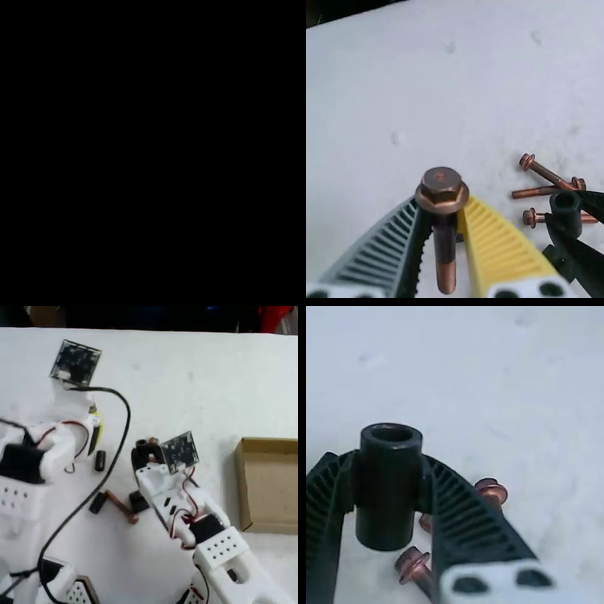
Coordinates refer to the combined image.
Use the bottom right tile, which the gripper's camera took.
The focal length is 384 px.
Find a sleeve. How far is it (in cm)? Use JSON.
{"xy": [389, 482], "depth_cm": 11.7}
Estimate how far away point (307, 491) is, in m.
0.105
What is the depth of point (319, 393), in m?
0.294
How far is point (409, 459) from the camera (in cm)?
11.6
